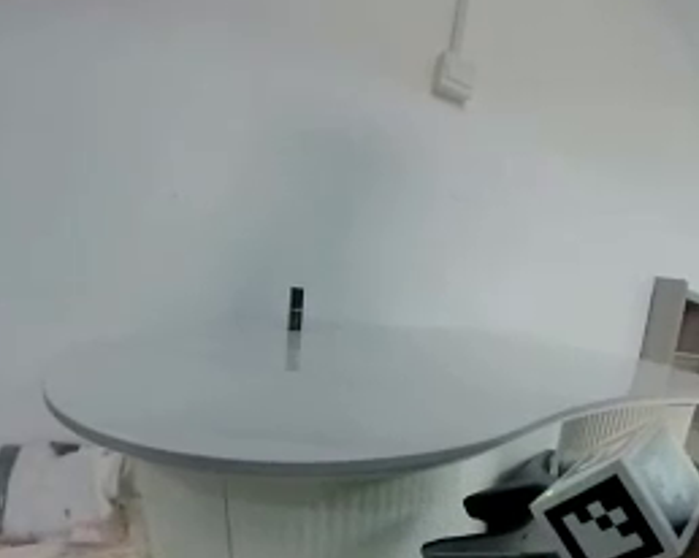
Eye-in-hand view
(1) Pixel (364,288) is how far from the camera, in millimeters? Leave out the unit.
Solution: 888
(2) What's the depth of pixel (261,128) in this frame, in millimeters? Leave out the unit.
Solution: 806
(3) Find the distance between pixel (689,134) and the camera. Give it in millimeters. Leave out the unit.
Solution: 1365
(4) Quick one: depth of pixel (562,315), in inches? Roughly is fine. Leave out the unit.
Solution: 44
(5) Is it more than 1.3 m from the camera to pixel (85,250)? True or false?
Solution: false
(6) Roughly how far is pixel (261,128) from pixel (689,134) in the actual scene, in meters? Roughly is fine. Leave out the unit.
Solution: 1.65
